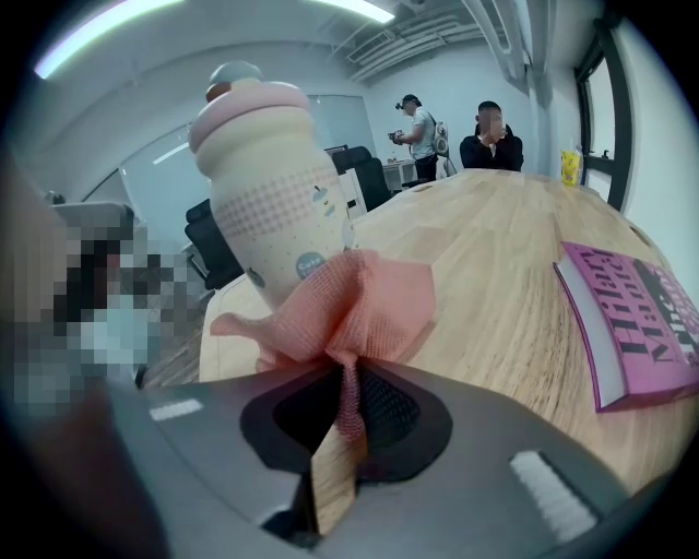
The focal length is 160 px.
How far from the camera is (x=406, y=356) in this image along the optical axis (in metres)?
0.11

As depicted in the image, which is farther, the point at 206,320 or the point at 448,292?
the point at 206,320

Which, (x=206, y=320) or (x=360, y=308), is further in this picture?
(x=206, y=320)

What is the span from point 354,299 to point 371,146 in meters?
4.22

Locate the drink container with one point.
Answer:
[279, 213]

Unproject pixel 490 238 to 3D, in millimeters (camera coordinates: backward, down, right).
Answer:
(-188, -54, 194)

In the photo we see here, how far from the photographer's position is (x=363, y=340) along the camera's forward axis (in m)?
0.10

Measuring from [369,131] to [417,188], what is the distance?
3.76 meters

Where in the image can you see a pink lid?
(250, 99)

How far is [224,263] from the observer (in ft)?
5.09

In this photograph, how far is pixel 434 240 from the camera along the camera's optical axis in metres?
0.22

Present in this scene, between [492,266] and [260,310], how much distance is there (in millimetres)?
283

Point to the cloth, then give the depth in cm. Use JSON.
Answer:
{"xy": [355, 300], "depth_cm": 10.6}

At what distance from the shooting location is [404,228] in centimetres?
27.7

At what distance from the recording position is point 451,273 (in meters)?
0.16

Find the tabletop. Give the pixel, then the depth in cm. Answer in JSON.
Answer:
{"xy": [497, 257], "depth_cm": 15.7}

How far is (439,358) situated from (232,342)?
21.4cm

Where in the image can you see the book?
(639, 329)

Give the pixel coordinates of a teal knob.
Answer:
(232, 75)

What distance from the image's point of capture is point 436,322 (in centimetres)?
12.2

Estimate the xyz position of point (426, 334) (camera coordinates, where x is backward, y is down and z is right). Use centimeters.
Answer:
(-11.7, 4.4, 5.7)

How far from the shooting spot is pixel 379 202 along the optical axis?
1.34 meters

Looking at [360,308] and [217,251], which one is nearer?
[360,308]
